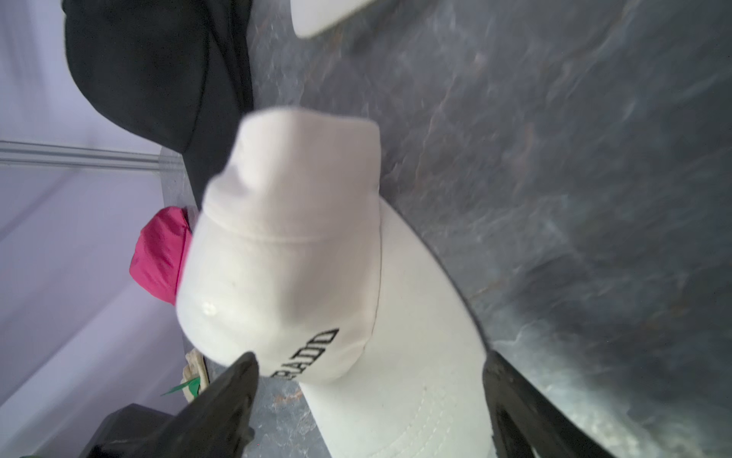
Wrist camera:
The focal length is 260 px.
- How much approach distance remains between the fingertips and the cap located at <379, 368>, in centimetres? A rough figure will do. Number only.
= 4
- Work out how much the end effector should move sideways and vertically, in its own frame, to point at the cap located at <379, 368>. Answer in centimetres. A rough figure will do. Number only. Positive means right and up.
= (1, -6)
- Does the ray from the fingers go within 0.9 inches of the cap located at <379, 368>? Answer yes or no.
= no
